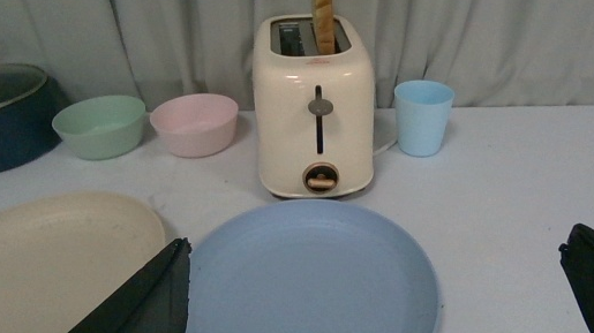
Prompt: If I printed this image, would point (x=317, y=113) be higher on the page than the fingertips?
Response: Yes.

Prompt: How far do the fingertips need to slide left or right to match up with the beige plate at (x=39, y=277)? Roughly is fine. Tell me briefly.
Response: 271 mm to the left, more or less.

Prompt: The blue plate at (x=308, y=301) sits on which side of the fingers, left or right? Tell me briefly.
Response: That's left.

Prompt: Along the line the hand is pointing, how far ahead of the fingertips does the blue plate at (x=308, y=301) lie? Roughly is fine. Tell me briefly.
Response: Approx. 200 mm.

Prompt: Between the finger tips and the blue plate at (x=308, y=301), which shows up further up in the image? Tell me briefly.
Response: In the image, the finger tips appear further up.

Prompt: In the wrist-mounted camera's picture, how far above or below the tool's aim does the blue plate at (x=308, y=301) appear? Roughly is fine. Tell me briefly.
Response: That's 255 mm down, gripper frame.

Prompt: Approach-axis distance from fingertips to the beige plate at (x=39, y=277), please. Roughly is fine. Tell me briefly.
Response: Around 225 mm forward.

